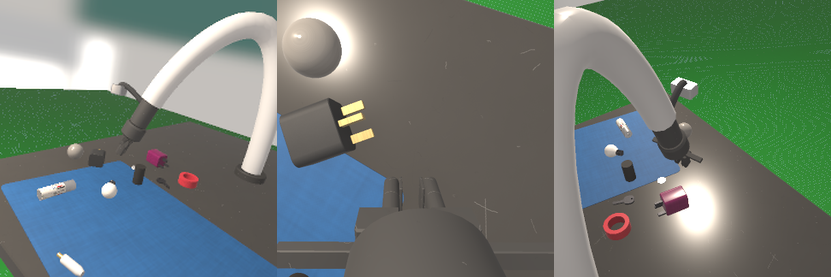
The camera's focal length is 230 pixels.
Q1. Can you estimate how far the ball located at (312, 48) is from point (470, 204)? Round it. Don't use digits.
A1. fifteen centimetres

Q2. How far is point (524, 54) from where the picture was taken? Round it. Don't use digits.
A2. eighteen centimetres

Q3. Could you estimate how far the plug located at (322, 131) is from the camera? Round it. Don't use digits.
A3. fourteen centimetres

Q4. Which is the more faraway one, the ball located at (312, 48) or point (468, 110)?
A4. point (468, 110)

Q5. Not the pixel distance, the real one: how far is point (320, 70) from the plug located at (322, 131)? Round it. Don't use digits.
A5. four centimetres

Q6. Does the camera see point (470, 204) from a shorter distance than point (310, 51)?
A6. nope

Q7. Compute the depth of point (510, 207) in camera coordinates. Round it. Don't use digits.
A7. eighteen centimetres

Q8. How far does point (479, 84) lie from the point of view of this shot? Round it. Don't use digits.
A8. eighteen centimetres

